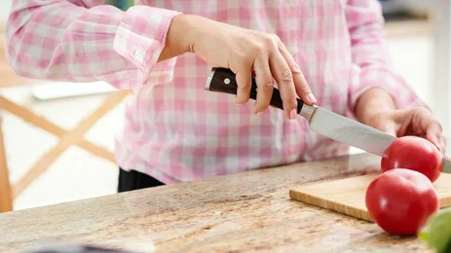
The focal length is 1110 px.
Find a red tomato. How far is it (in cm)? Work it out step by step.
Pixel: (401, 201)
Opposite edges: (365, 200), (437, 201)
Span in pixels = sqrt((437 - 365)**2 + (201 - 200)**2) = 72 px
Physical span ~ 7.3 cm
Depth = focal length * physical span / span in pixels = 1110 * 7.3 / 72 = 112.5 cm
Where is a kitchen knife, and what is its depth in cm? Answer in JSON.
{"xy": [323, 120], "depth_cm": 132.6}
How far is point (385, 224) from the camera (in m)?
1.134
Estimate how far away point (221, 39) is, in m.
1.221
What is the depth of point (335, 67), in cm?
147.4
